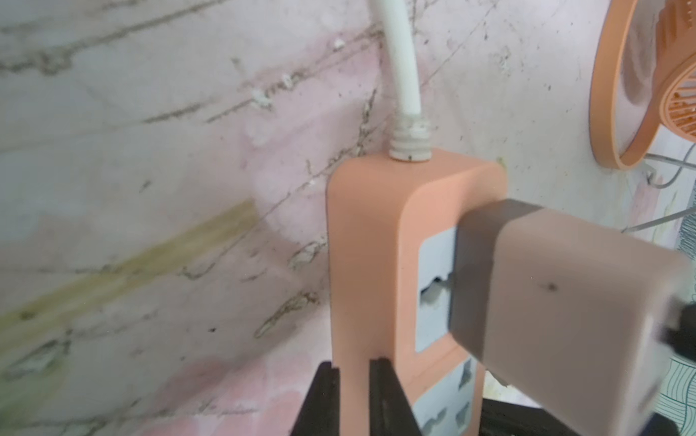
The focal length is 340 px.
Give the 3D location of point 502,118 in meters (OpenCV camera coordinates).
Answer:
(0.070, -0.043, 0.150)

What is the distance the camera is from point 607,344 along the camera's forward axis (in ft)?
0.231

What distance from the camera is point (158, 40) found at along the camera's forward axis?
68 mm

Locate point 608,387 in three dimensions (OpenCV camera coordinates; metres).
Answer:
(0.054, 0.033, 0.073)

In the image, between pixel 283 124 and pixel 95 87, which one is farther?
pixel 283 124

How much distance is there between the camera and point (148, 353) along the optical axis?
87 millimetres

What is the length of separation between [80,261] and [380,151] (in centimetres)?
8.2

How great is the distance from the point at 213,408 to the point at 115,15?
96 mm

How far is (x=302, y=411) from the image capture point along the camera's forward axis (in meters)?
0.079

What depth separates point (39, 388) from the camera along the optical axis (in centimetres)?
7.6

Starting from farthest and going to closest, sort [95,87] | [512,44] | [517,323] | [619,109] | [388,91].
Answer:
[619,109] > [512,44] > [388,91] > [517,323] > [95,87]

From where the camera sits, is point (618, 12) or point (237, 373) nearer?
point (237, 373)

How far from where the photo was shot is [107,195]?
0.235 feet

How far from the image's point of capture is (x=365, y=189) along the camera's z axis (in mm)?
92

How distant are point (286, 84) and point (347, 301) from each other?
6.3 cm

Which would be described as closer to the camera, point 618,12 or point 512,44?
point 512,44

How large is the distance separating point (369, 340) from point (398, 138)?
0.056 m

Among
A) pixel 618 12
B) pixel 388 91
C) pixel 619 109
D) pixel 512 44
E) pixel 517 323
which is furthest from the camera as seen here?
pixel 619 109

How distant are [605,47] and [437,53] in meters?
0.143

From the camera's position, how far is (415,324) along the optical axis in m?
0.097

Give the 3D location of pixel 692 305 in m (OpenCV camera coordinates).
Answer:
(0.070, 0.016, 0.070)

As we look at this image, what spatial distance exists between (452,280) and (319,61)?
69mm

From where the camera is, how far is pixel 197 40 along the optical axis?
0.072 metres
